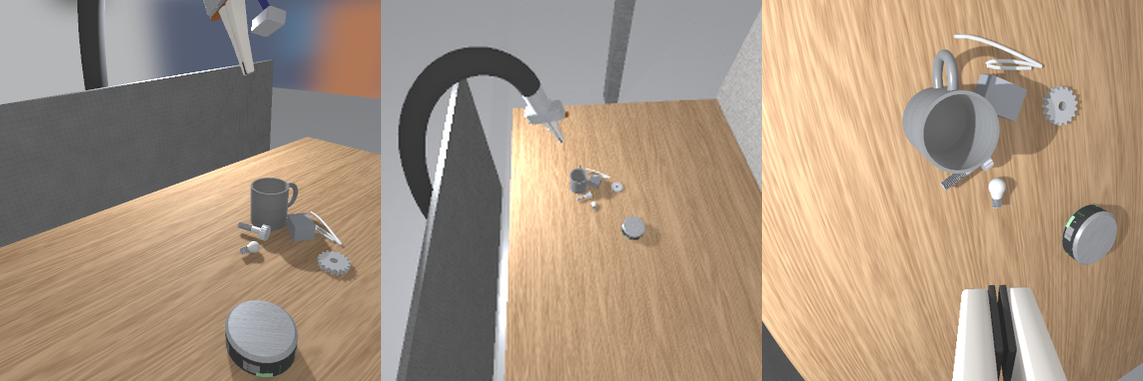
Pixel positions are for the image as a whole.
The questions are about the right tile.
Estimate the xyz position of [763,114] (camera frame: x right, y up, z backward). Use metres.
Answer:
(-0.187, 0.075, -0.293)

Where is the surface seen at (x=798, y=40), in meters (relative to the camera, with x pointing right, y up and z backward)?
(-0.149, 0.145, -0.281)

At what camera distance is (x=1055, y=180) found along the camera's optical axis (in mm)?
430

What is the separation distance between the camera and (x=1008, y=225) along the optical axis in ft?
1.40

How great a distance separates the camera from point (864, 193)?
0.35 m

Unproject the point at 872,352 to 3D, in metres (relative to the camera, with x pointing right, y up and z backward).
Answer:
(-0.112, -0.228, -0.428)

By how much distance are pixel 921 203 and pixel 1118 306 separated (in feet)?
1.54

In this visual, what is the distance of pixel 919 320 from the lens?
0.43 m

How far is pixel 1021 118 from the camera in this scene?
1.261ft

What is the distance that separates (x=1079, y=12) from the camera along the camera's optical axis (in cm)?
36.2

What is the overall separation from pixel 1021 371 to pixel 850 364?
45.1 cm

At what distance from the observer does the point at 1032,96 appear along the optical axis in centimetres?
38.0

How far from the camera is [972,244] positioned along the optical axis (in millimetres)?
419

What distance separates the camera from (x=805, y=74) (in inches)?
11.60

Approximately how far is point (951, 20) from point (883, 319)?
37.0 centimetres
